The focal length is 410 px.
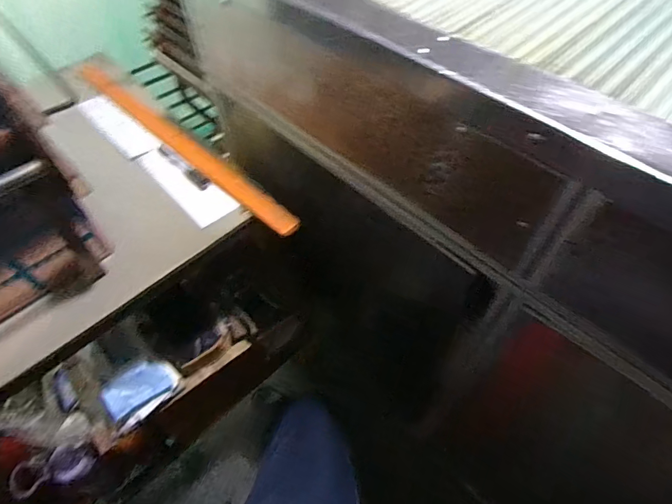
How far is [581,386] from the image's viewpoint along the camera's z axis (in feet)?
2.677

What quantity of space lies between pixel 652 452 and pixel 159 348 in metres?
0.839

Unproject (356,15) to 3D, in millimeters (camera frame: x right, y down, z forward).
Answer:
(19, -228, 397)

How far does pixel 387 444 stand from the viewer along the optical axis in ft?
3.330

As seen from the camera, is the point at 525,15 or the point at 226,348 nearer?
the point at 525,15

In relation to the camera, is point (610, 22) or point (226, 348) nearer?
point (610, 22)

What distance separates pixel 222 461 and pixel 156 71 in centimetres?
101.2

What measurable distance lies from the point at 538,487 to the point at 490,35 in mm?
853

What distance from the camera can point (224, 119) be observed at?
71.8cm

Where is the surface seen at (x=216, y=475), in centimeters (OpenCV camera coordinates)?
(-30.8, 57.5, 105.5)

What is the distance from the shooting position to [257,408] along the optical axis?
3.678 ft

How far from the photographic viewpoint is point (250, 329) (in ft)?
2.326

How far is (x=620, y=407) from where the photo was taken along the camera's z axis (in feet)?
2.445

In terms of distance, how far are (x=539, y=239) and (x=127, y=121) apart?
68.2 cm

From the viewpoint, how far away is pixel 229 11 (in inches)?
20.26

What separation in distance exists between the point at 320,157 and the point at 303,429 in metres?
0.440

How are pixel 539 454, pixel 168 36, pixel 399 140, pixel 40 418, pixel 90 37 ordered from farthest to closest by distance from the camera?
pixel 90 37 > pixel 168 36 > pixel 539 454 > pixel 40 418 > pixel 399 140

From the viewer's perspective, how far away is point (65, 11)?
1.300 m

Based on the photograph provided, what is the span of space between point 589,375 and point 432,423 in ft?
1.201

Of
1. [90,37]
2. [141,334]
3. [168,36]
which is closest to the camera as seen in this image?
[141,334]

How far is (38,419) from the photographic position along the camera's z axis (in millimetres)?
765

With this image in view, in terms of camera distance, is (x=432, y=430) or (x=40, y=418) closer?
(x=40, y=418)

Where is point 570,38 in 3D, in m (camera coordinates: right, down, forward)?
(0.218, -0.199, 0.382)
